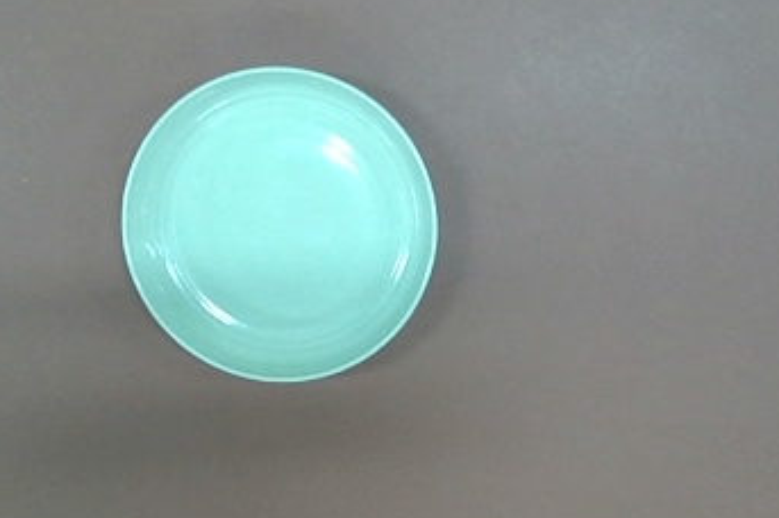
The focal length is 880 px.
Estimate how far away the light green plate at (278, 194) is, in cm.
54.9
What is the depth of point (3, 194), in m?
0.57
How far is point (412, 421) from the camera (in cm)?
59.6
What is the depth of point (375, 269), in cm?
57.6
